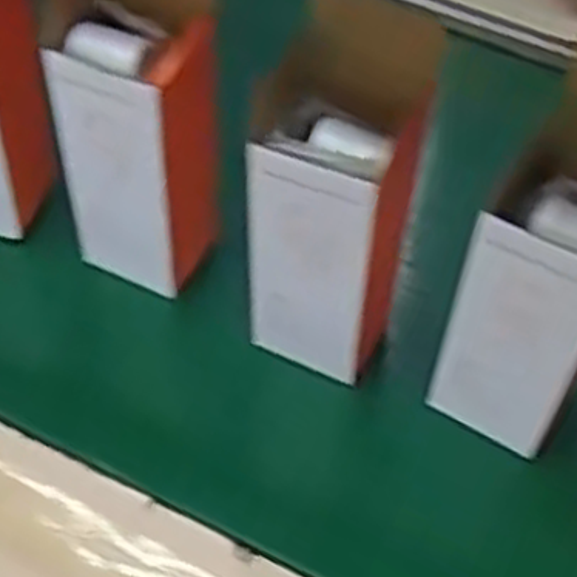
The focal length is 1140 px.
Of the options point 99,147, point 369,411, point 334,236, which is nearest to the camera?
point 334,236

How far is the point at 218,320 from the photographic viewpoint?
68.4cm

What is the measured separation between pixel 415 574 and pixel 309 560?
0.07 m

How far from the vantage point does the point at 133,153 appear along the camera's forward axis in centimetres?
59.1

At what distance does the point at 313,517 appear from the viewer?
0.70m

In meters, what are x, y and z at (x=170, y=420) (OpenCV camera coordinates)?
(-0.075, 0.084, 0.719)

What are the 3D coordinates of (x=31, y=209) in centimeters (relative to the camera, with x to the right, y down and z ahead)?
(-15.6, -4.8, 68.6)

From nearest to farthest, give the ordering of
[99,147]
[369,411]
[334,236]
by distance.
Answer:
[334,236] → [99,147] → [369,411]

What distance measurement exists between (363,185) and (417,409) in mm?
193

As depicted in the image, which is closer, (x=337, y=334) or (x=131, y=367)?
(x=337, y=334)

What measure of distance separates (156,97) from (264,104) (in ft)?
0.17

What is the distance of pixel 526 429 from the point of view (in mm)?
605

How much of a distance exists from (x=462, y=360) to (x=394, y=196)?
0.09 m

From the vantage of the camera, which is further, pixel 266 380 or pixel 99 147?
pixel 266 380

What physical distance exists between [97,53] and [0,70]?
71 mm

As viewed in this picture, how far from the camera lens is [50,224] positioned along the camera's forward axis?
69.5cm

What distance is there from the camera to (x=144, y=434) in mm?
726

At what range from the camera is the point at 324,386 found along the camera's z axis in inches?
26.46

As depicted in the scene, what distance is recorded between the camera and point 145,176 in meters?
0.60

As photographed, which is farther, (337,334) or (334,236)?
(337,334)

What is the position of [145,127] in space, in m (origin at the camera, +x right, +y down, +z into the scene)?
(-0.071, -0.080, 0.569)

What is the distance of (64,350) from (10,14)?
22.8 cm

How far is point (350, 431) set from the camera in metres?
0.67
